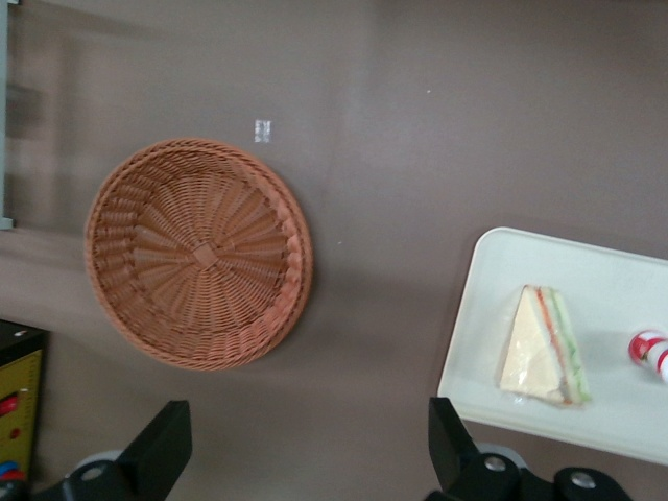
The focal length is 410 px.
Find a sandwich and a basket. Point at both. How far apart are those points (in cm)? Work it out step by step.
Sandwich: pixel (543, 350), depth ≈ 48.4 cm
Basket: pixel (198, 255), depth ≈ 54.9 cm
Offset in the image plane ≈ 45.0 cm
Depth offset = 54.9 - 48.4 = 6.5 cm
Straight-line distance = √(offset in the image plane² + depth offset²) = √(45.0² + 6.5²) = 45.5 cm
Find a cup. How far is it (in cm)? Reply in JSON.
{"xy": [649, 350], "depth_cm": 49.0}
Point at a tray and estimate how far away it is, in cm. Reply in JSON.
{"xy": [605, 283], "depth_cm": 52.0}
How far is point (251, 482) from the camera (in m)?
0.607
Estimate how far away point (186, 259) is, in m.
0.552
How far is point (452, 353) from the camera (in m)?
0.549
